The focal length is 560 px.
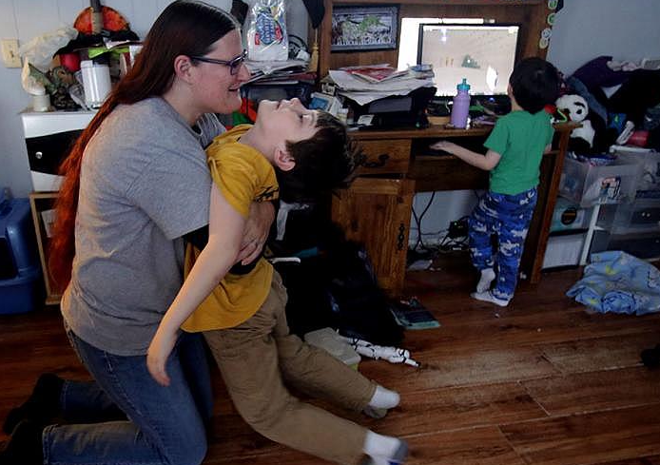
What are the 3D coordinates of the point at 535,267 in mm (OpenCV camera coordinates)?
(1042, 179, 2849)

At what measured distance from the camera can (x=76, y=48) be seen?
7.53 ft

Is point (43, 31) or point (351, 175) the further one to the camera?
point (43, 31)

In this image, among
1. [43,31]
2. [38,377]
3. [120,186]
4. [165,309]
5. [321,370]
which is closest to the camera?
[120,186]

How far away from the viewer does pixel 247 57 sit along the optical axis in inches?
100

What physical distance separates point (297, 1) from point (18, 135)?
1.45 m

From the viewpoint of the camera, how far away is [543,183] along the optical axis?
108 inches

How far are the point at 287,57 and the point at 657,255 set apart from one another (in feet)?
7.65

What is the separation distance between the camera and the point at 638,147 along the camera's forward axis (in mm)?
2972

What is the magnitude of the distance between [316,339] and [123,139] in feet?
4.05

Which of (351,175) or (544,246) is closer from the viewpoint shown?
(351,175)

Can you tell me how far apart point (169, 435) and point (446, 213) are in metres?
2.20

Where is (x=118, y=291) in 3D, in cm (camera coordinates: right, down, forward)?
(-49, 14, 128)

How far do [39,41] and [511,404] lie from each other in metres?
2.29

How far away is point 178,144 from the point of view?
3.73 feet

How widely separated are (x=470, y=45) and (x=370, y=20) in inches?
20.7

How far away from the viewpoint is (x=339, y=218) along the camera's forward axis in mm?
2465

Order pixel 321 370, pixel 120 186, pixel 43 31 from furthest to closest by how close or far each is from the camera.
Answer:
pixel 43 31
pixel 321 370
pixel 120 186

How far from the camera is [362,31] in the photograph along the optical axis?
8.85 feet

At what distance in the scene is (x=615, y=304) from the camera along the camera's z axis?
2.60 meters

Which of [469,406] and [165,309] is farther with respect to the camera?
[469,406]

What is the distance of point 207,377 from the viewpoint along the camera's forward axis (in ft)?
5.67

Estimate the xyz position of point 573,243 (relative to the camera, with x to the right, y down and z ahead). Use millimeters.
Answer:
(1305, 62, 3018)
